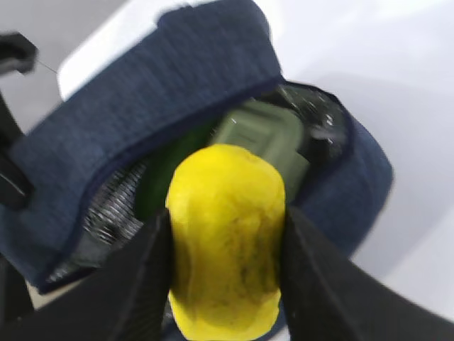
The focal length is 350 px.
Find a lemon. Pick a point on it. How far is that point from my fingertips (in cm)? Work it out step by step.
Where the fingertips would meet: pixel (225, 230), depth ≈ 12.1 cm
Lemon: pixel (225, 202), depth ≈ 10.2 cm
Forward = object depth - fingertip depth = 10.2 - 12.1 = -1.9 cm
Right of the fingertips ≈ 0.0 cm
Down from the fingertips ≈ -1.2 cm
Total distance = sqrt(forward^2 + right^2 + down^2) = sqrt((-1.9)^2 + 0.0^2 + (-1.2)^2) = 2.2 cm
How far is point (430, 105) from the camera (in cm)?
32.2
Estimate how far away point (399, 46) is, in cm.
36.0
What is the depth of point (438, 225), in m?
0.283
